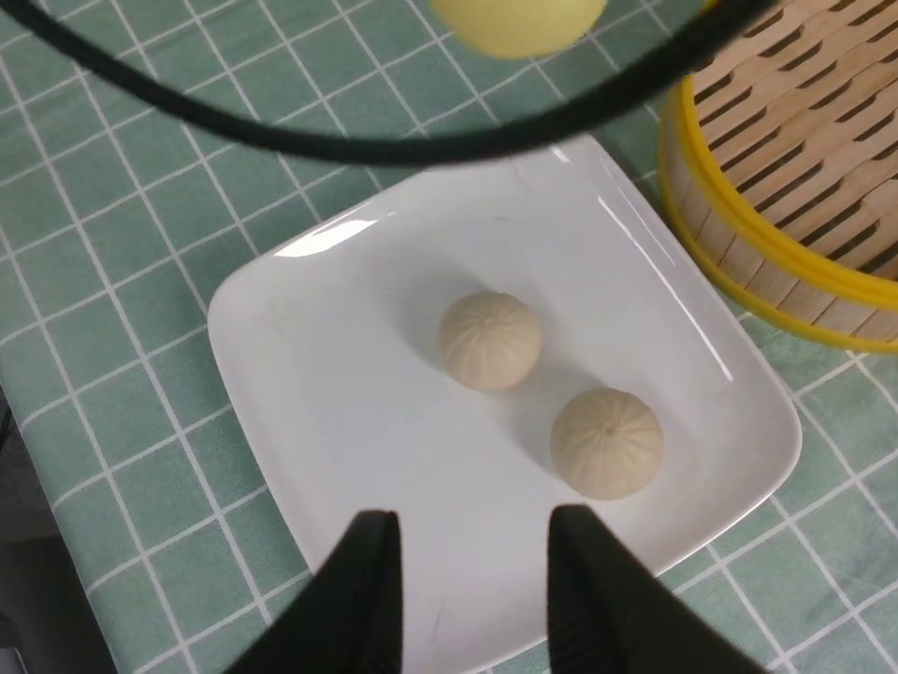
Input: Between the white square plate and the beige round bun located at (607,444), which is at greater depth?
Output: I'd go with the white square plate.
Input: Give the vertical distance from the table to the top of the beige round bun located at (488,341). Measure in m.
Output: Its top is 0.042m up.
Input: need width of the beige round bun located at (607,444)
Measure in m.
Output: 0.052m
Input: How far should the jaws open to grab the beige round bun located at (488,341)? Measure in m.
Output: Close to 0.051m.
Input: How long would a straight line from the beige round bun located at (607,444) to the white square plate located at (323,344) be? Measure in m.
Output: 0.163m or so.
